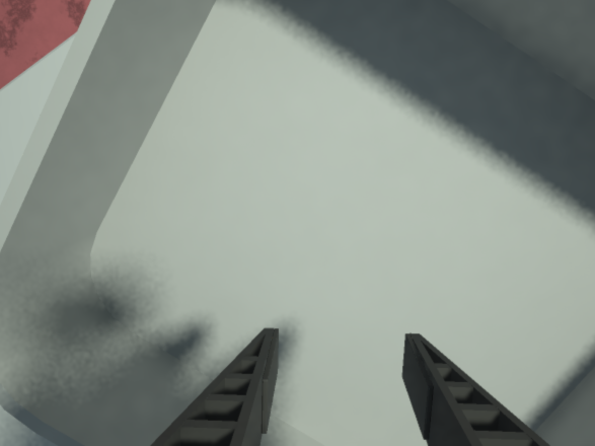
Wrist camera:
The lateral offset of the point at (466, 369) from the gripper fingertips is 0.080 m right.
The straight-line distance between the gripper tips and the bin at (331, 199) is 0.101 m.
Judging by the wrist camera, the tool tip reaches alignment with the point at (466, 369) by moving down.
